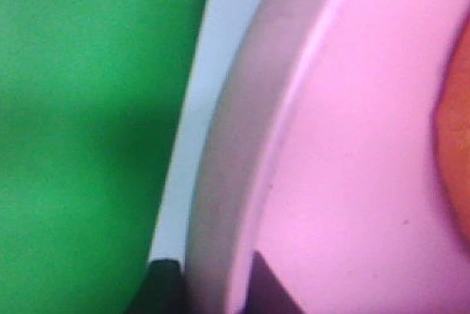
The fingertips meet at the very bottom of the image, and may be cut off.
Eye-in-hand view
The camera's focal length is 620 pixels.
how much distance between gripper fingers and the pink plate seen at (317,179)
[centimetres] 3.8 cm
